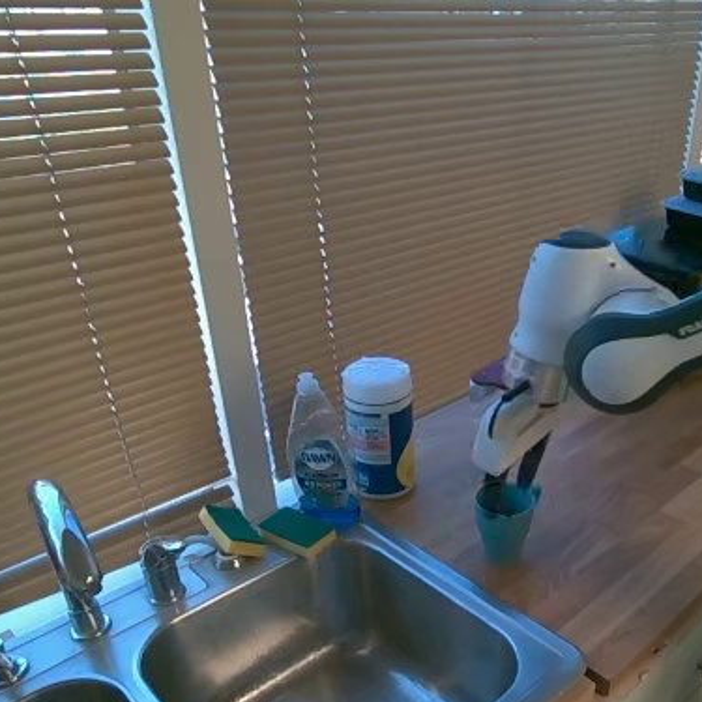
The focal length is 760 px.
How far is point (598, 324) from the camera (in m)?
0.699
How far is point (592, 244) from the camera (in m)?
0.759
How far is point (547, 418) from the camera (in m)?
0.901
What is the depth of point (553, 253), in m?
0.762
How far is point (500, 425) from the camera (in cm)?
81.2
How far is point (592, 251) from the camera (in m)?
0.751
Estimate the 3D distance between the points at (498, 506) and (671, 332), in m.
0.331
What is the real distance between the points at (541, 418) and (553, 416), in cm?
3.6
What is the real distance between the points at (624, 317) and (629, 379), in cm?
5.8
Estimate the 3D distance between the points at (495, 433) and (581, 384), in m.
0.133
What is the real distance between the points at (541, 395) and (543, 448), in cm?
14.5
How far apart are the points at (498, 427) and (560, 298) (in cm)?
15.0
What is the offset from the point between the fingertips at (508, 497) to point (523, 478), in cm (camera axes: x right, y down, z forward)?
2.2, -2.3, 2.5
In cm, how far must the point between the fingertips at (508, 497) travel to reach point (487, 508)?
5.0
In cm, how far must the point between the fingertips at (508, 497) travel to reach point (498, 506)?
5.4
